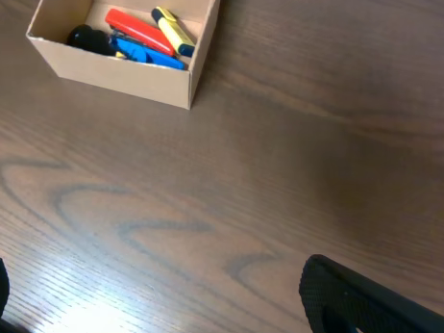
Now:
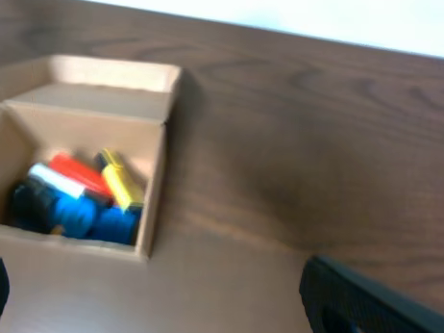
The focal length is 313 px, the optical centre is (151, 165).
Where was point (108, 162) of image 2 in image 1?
[161, 16]
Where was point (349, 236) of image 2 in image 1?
[386, 107]
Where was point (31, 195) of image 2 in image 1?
[90, 33]
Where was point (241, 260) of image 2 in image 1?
[277, 117]
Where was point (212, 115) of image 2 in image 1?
out of view
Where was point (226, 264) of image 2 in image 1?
[262, 118]
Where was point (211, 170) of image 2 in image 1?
[261, 37]
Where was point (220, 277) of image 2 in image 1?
[254, 129]
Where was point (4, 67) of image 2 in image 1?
out of view
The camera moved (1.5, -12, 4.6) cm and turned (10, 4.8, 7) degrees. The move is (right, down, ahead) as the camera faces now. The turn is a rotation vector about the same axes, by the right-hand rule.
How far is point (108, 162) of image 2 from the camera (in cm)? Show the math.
Same point in image 1: (161, 16)
Lens distortion: small
Without the rotation = (161, 16) rotated by (-10, -4.8, -7) degrees = (121, 79)
Disparity in y = 79 - 162 = -83 px
Pixels from centre = 79 - 165 = -86 px
Depth = (focal length * move down - pixels from centre * move ahead) / disparity = (313 * (-12) - (-86) * 4.6) / (-83) = (-3756 - (-395.6)) / (-83) = -3360.4 / (-83) = 40.5 cm
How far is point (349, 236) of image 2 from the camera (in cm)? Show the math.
Same point in image 1: (386, 107)
Lens distortion: small
Without the rotation = (386, 107) rotated by (-10, -4.8, -7) degrees = (338, 139)
Disparity in y = 139 - 236 = -97 px
Pixels from centre = 139 - 165 = -26 px
Depth = (focal length * move down - pixels from centre * move ahead) / disparity = (313 * (-12) - (-26) * 4.6) / (-97) = (-3756 - (-119.6)) / (-97) = -3636.4 / (-97) = 37.5 cm
